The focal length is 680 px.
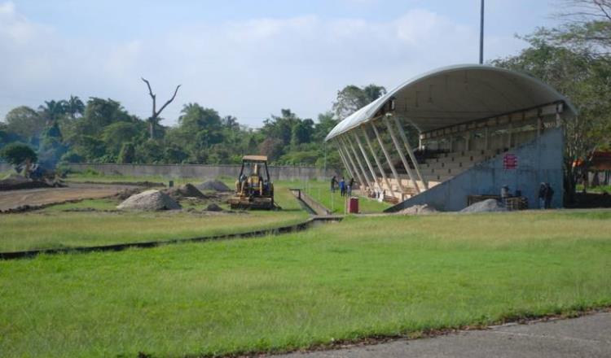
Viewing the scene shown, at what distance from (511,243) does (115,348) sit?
13.7 m

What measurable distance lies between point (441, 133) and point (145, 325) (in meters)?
50.0

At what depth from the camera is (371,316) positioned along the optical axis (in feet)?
29.3

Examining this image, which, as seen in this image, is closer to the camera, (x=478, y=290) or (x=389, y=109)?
(x=478, y=290)

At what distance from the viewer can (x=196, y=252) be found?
17.0 meters

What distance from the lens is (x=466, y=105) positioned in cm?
4438

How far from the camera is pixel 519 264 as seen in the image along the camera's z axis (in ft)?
47.9

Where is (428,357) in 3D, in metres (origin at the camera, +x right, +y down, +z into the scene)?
(1.26, 1.83, 6.93)

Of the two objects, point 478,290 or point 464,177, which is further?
point 464,177

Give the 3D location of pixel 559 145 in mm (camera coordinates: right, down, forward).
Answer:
(13432, -1790, 35812)

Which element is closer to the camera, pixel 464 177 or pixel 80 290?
pixel 80 290

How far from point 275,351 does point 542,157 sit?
31.7 meters

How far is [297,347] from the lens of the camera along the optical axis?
7.24m

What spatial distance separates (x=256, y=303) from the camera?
33.6 ft

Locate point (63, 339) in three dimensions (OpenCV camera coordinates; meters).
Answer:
(-2.84, 1.88, 7.92)

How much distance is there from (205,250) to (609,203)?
29059 mm

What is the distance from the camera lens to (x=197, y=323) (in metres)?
8.90

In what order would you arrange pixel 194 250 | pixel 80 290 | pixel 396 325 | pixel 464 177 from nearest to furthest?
pixel 396 325, pixel 80 290, pixel 194 250, pixel 464 177

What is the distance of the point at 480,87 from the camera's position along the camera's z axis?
39.8m

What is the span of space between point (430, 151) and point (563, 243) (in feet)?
133

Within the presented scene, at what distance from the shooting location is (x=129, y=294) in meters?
10.9

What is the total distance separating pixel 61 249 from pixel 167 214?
43.4ft

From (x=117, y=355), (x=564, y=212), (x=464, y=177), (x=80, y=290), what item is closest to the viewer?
(x=117, y=355)
